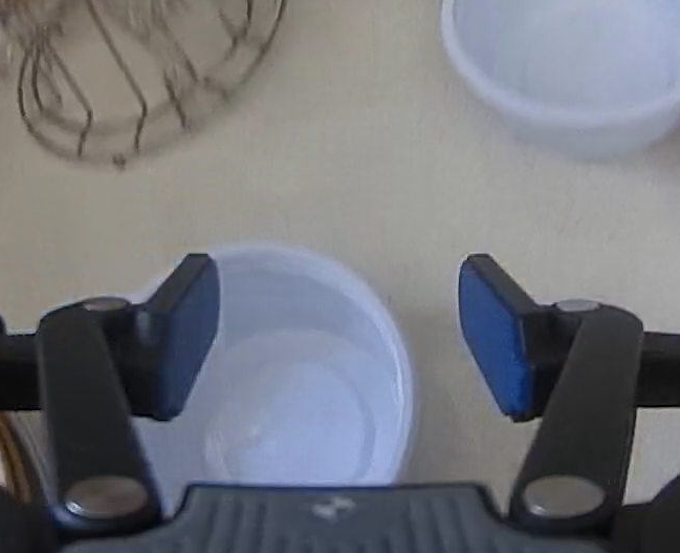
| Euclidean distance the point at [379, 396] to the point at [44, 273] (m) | 0.177 |
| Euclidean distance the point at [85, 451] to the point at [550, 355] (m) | 0.058 |
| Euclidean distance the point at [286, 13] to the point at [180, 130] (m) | 0.084 |
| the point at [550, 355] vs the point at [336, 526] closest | point at [336, 526] |
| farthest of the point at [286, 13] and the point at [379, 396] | point at [286, 13] |
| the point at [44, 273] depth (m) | 0.355 |
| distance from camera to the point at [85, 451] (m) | 0.067 |
